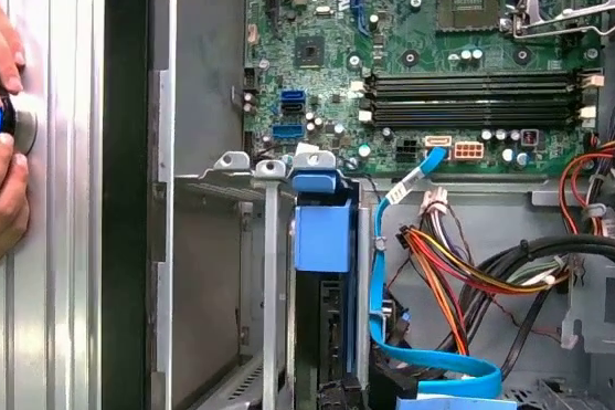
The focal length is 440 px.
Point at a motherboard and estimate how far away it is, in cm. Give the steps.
Location: (375, 66)
Endpoints: (245, 73), (597, 73)
Span in pixels = 597 - 245 = 352 px
True span ≈ 23.5 cm
Distance = focal length × true span / span in pixels = 440 × 23.5 / 352 = 29.4 cm
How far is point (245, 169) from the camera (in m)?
0.181
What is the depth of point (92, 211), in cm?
36.6
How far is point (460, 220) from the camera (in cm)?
31.3
